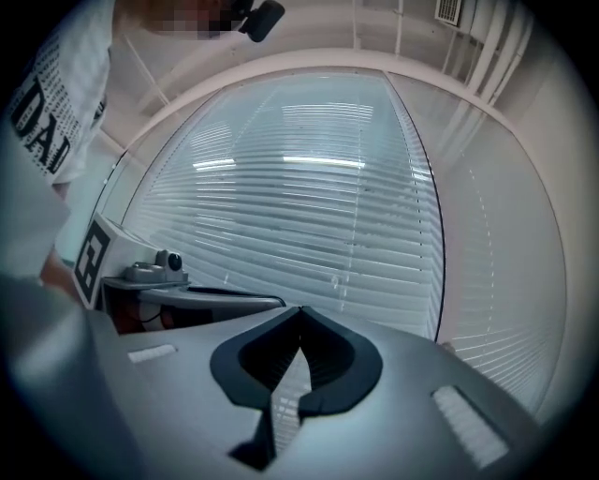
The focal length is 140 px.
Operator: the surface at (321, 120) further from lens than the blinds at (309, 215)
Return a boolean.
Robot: True
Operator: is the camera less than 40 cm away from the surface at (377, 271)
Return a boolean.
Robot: True
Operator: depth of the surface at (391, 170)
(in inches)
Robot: 11
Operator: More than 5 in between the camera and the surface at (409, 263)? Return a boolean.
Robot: True
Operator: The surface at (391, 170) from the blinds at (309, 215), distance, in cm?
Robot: 23
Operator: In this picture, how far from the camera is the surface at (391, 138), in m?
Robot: 0.31
